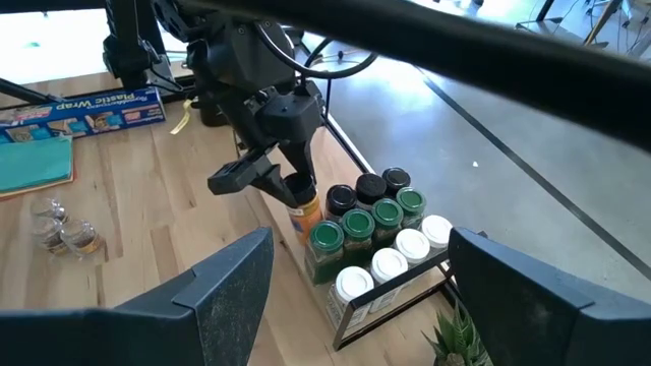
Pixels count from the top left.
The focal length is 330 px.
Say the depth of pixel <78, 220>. approximately 57.1 cm
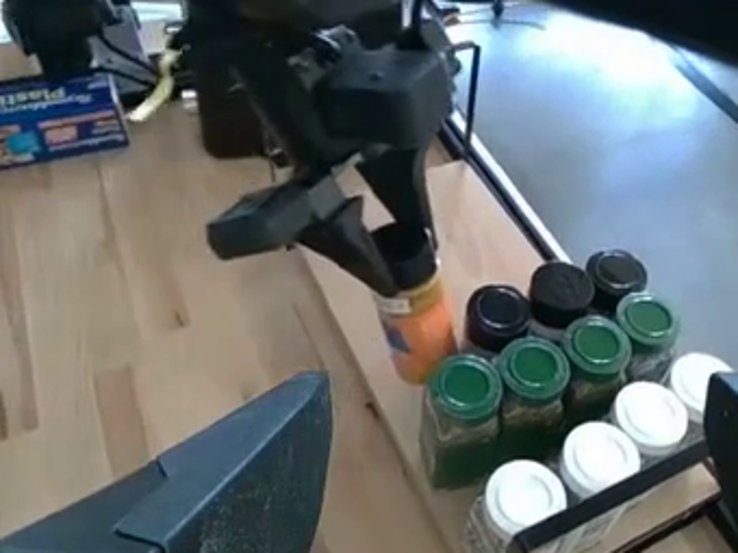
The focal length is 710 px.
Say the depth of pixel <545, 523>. approximately 33.5 cm
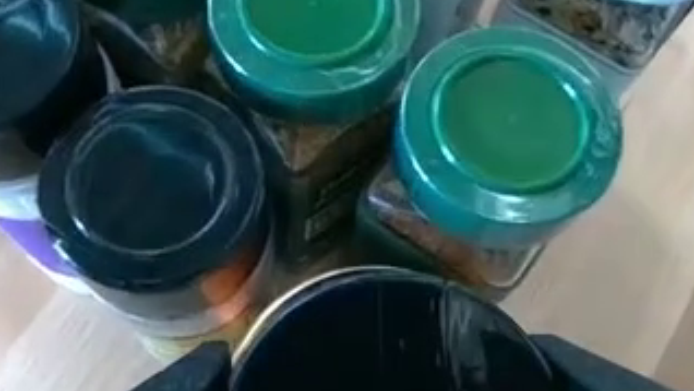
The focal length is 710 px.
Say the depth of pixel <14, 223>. approximately 16.6 cm
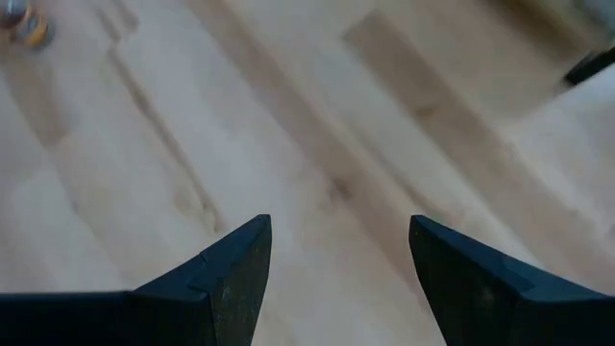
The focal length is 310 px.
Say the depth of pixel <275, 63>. approximately 27.0 cm
